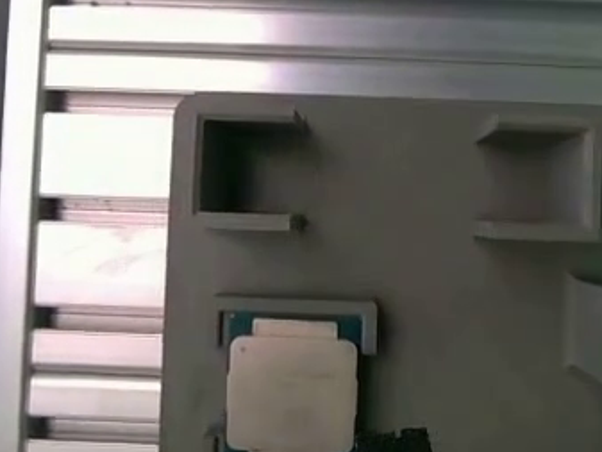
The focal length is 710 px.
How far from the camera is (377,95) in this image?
25.8 centimetres

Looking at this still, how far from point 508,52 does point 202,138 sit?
11.8cm

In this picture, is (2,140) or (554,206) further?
(2,140)

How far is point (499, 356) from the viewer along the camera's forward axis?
25.0cm

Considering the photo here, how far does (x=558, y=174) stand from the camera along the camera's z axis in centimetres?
23.7

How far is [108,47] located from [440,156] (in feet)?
0.427

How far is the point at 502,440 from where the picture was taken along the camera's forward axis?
0.251 meters

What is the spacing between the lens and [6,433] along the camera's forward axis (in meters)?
0.272

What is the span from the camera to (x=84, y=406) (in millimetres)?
270

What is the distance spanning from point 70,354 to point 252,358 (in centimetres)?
7.4

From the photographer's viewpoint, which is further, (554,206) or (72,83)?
(72,83)

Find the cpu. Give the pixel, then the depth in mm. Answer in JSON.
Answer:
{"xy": [293, 395], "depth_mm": 241}

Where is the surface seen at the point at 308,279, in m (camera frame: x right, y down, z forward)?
(0.003, 0.019, 0.254)

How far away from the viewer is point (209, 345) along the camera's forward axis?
0.257m

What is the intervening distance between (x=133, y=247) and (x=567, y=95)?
0.169 m

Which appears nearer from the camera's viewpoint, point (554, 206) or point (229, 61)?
point (554, 206)

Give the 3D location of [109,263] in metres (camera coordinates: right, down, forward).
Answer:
(-0.070, 0.013, 0.268)

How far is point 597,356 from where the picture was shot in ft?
0.730
